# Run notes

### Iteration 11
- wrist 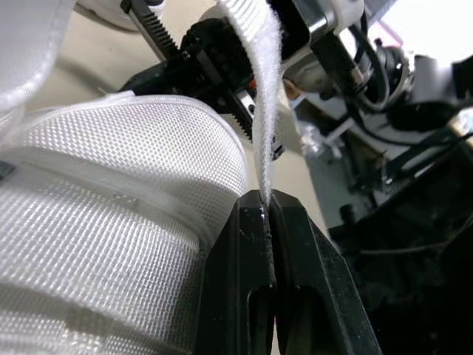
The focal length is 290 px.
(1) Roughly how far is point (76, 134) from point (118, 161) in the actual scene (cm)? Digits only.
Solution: 1.3

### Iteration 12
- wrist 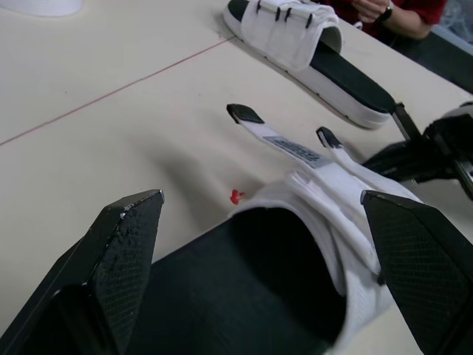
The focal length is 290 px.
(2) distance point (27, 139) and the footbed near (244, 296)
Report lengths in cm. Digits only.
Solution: 15.7
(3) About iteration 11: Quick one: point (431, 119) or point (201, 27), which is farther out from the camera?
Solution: point (431, 119)
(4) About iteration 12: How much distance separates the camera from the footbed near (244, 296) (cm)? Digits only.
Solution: 14.3
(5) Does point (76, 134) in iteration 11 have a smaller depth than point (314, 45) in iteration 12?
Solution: yes
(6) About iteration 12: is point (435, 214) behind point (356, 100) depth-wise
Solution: no
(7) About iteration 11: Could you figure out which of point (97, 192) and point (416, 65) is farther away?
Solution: point (416, 65)
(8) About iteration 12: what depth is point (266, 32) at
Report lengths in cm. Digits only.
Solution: 34.8
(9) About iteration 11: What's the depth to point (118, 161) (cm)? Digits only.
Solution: 8.3
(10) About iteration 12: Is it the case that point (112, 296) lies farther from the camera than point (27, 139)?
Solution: no
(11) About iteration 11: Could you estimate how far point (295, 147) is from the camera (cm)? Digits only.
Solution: 30.0
